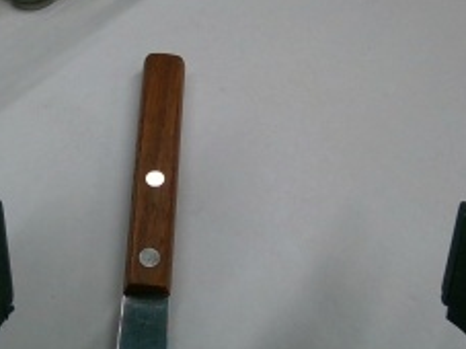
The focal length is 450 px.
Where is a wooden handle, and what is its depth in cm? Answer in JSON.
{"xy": [159, 146], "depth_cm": 15.0}
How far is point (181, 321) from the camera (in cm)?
12.8
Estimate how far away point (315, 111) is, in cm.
18.1
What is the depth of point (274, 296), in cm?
13.4
